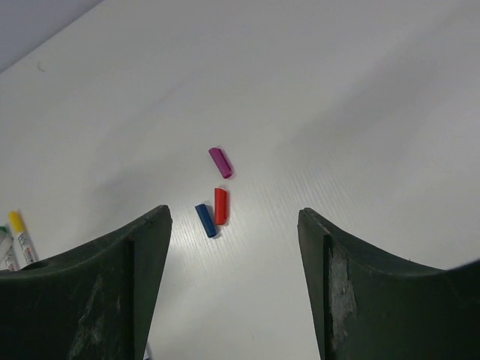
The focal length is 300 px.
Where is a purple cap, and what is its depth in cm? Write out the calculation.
Position in the image: (217, 154)
Opposite edges: (213, 147), (230, 177)
Size in the image = √((230 - 213)² + (177 - 147)²) = 34 px
Physical size ≈ 4.3 cm
Depth = focal length · physical size / size in the image = 300 · 4.3 / 34 = 37.9 cm
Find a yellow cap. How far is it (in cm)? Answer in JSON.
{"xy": [13, 217], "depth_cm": 44.2}
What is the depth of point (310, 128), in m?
0.331
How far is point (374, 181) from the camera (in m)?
0.293
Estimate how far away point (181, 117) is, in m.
0.397
